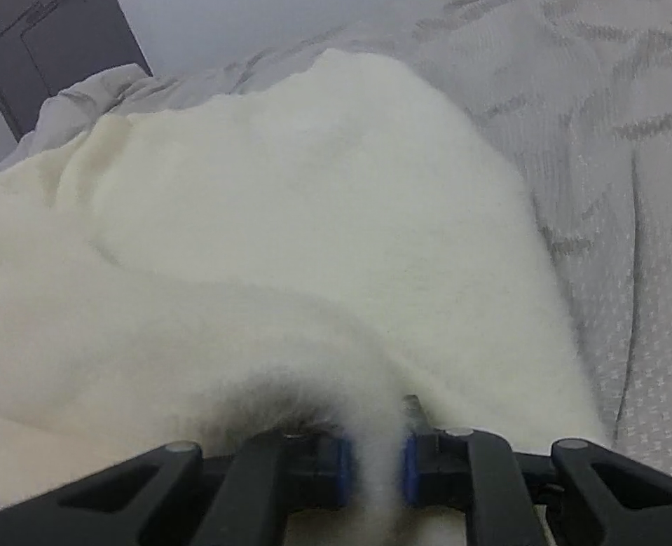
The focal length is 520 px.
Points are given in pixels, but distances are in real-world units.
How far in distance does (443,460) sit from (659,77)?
0.356 metres

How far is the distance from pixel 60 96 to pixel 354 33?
569 millimetres

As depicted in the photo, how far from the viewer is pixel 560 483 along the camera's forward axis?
0.079 meters

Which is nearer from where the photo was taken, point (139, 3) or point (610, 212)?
point (610, 212)

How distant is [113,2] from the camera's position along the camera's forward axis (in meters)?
1.356

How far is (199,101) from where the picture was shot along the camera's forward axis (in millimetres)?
666

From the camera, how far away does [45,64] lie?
1621mm

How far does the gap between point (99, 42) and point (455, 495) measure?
178.6 cm

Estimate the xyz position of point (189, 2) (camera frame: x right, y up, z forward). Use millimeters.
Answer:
(-411, 741, 1280)

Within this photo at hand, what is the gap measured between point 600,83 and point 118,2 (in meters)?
1.487

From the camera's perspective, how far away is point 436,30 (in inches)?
20.97

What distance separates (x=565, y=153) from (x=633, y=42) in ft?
0.588

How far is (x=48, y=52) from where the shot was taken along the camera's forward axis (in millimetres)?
1573

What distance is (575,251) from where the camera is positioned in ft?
0.768

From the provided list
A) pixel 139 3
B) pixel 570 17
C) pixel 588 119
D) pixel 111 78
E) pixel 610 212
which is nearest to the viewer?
pixel 610 212

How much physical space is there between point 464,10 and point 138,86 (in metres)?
0.591

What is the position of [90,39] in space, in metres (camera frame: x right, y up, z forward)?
(-0.818, 0.766, 1.483)

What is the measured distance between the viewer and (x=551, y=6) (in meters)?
0.472

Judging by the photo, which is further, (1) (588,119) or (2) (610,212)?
(1) (588,119)

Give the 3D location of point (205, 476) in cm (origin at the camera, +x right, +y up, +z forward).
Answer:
(-2.3, -3.5, 8.5)

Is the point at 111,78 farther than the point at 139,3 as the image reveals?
No

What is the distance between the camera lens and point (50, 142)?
0.669 metres

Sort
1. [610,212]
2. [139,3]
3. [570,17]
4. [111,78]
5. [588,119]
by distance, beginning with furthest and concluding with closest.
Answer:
[139,3] → [111,78] → [570,17] → [588,119] → [610,212]
